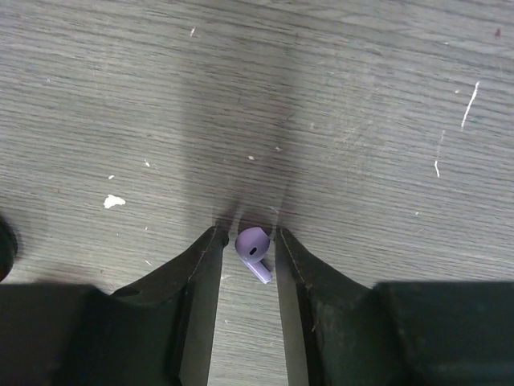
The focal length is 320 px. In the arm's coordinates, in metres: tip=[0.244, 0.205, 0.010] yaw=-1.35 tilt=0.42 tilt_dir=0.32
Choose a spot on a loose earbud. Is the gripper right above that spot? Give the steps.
Loose earbud: pixel (253, 248)
Going straight down, the gripper lands at: (248, 234)
Offset right in the image ≈ 0.003 m
Offset up in the image ≈ -0.005 m
Image right, in the arm's axes = (cos(yaw), sin(yaw)) = (cos(-1.35), sin(-1.35)) = (0.219, -0.976)
Image up, in the arm's axes = (-sin(yaw), cos(yaw)) = (0.976, 0.219)
Move = offset right × image right + offset up × image up = 0.003 × (0.219, -0.976) + (-0.005) × (0.976, 0.219) = (-0.004, -0.004) m
Target = tip + move = (0.244, 0.205) + (-0.004, -0.004) = (0.240, 0.201) m
Length of the move = √((-0.004)² + (-0.004)²) = 0.006 m
Lined up (within 0.02 m)? 0.006 < 0.02, so yes
